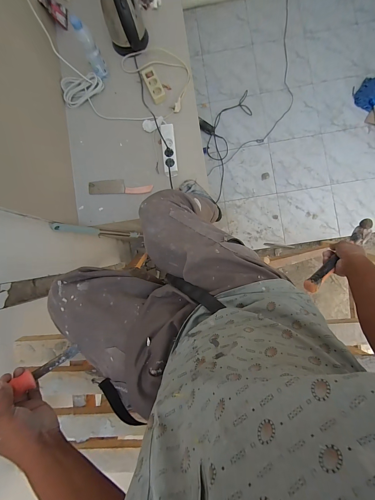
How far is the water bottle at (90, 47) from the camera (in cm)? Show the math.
Endpoints: (74, 15), (104, 79)
True size ≈ 27.2 cm
Size in pixels = √((104 - 74)² + (79 - 15)²) = 71 px
Focal length ≈ 230 px
Depth = focal length · true size / size in pixels = 230 · 27.2 / 71 = 88.1 cm
